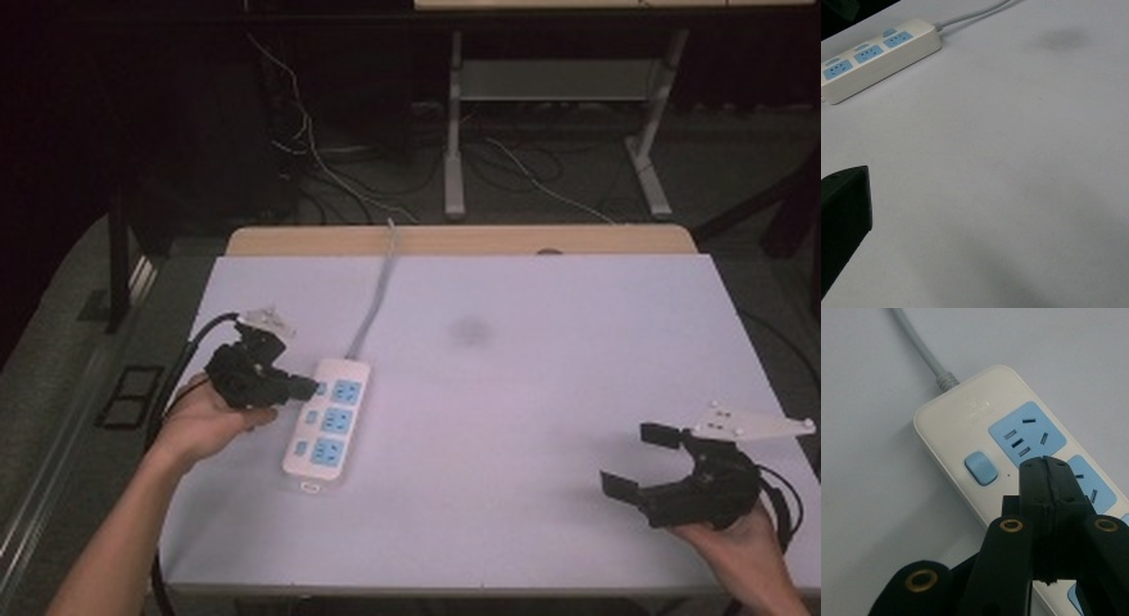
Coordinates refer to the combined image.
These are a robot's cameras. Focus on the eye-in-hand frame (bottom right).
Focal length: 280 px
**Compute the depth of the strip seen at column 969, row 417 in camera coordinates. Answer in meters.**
~0.162m

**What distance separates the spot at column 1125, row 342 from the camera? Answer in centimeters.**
~21.4cm

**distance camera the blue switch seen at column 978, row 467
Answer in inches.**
~6.0in

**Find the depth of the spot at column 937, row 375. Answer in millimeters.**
~193mm

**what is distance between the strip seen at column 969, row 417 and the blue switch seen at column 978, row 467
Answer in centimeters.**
~3.1cm

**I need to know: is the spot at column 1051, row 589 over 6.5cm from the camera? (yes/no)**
yes

